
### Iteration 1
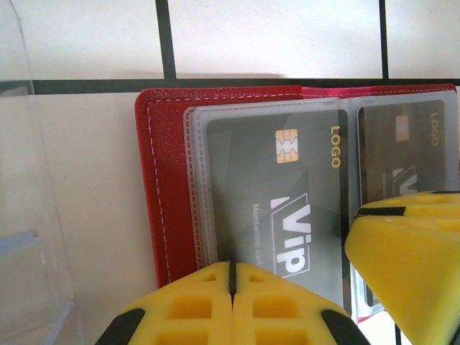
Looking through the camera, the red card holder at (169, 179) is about 3.4 inches away.
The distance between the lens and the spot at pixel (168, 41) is 3.6 inches.

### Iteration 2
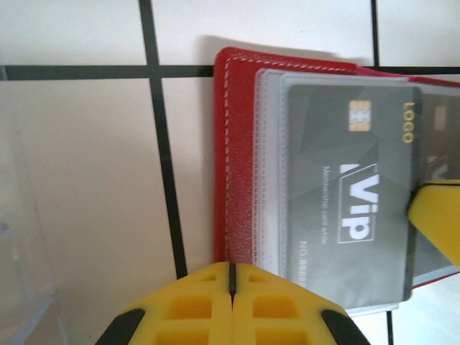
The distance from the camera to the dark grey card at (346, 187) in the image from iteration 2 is 4.1 inches.

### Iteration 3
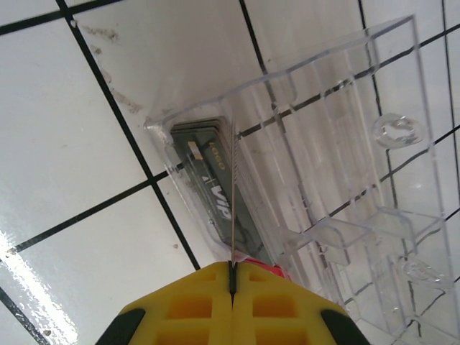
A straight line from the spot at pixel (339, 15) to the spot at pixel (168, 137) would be 6.2 inches long.
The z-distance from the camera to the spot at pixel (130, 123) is 6.6 inches.

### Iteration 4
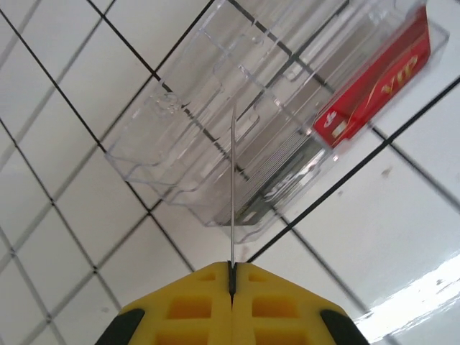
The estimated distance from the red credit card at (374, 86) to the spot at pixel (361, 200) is 3.3 inches.
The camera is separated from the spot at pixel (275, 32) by 9.6 inches.

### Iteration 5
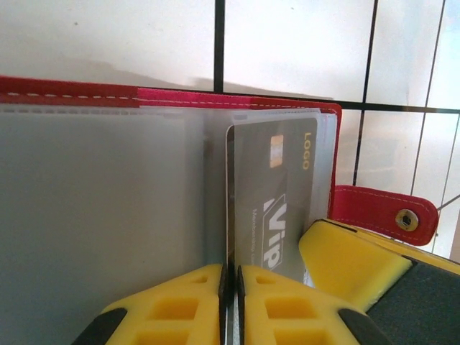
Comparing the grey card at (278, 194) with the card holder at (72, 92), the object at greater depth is the grey card.
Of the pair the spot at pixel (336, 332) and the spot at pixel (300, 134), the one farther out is the spot at pixel (300, 134).
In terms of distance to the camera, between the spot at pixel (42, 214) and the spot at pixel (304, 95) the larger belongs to the spot at pixel (304, 95).
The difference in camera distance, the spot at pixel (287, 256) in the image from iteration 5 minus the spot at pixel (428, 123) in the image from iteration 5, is -4.2 inches.
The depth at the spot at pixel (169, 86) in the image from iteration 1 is 3.6 inches.
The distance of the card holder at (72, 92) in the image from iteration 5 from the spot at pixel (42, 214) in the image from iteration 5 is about 1.1 inches.
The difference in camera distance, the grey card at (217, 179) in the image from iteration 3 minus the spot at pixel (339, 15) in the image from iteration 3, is -2.2 inches.
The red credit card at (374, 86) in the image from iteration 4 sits 7.2 inches from the camera.
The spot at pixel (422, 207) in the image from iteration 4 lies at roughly 8.0 inches from the camera.
